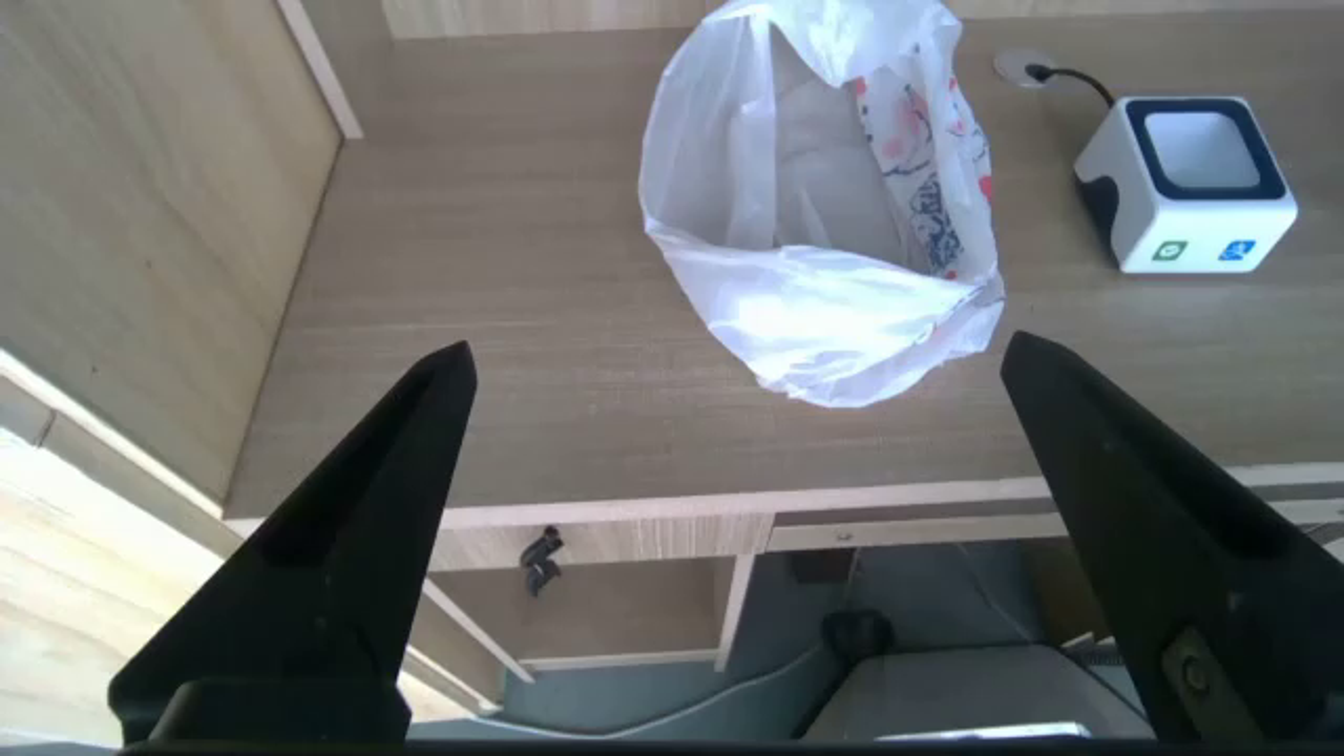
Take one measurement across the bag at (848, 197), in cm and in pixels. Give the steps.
Real span ≈ 22.3 cm
Opposite edges: (646, 219), (990, 183)
Span in pixels = √((990 − 646)² + (219 − 183)²) = 346 px
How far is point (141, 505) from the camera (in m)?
0.342
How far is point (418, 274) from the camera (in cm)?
47.9
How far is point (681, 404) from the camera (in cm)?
42.1
